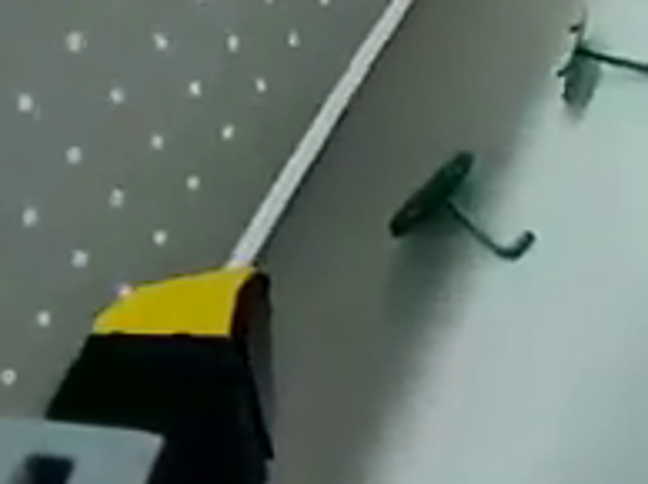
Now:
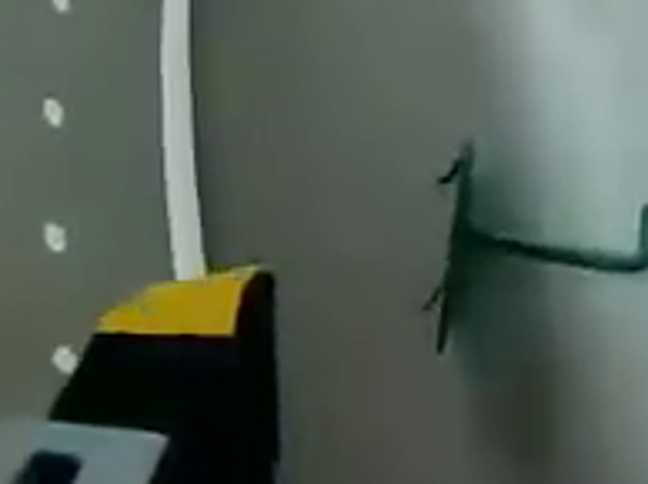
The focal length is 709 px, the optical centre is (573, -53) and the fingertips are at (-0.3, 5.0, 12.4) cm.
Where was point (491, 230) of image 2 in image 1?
[454, 202]
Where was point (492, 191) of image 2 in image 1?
[467, 186]
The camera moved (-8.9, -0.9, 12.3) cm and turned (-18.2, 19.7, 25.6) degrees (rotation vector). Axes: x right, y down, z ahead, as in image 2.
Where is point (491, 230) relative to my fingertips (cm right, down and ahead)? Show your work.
Match in image 1: (454, 202)
Lens distortion: large, but it has little effect on this depth
Corrected for the turn = (454, 202) rotated by (18.2, -19.7, -25.6) degrees = (285, 65)
Disparity in x = 285 - 491 = -206 px
Pixels from centre = 285 - 573 = -288 px
Depth = (focal length × move right - pixels from centre × move ahead) / disparity = (709 × (-8.9) - (-288) × 12.3) / (-206) = (-6310.1 - (-3542.4)) / (-206) = -2767.7 / (-206) = 13.4 cm
Right of the camera ≈ -1.7 cm
Down from the camera ≈ 5.7 cm
From the fingertips = (right, down, depth) - fingertips = (-1.7, 5.7, 13.4) - (-0.3, 5.0, 12.4) = (-1.4, 0.7, 1.0) cm
If I closed now, would that point be between the fingertips? maybe
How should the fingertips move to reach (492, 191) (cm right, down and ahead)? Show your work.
Match in image 1: (467, 186)
Lens distortion: small
Corrected for the turn = (467, 186) rotated by (18.2, -19.7, -25.6) degrees = (289, 46)
Disparity in x = 289 - 492 = -203 px
Pixels from centre = 289 - 573 = -284 px
Depth = (focal length × move right - pixels from centre × move ahead) / disparity = (709 × (-8.9) - (-284) × 12.3) / (-203) = (-6310.1 - (-3493.2)) / (-203) = -2816.9 / (-203) = 13.9 cm
Right of the camera ≈ -1.7 cm
Down from the camera ≈ 5.0 cm
From the fingertips = (right, down, depth) - fingertips = (-1.7, 5.0, 13.9) - (-0.3, 5.0, 12.4) = (-1.4, 0.0, 1.5) cm
If I closed now, would that point be between the fingertips? maybe
